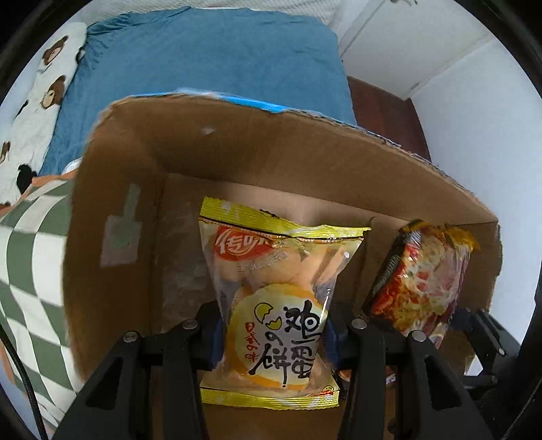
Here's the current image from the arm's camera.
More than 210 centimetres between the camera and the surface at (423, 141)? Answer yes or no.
No
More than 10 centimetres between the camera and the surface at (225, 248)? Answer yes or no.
No
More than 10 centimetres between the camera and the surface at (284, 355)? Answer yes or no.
No
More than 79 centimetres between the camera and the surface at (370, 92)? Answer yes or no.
Yes
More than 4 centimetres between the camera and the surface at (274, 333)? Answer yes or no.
Yes
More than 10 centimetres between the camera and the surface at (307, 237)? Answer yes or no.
No
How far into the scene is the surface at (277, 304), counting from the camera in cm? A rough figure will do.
About 8 centimetres
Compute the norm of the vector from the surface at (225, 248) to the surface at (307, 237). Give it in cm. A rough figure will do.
About 3 centimetres
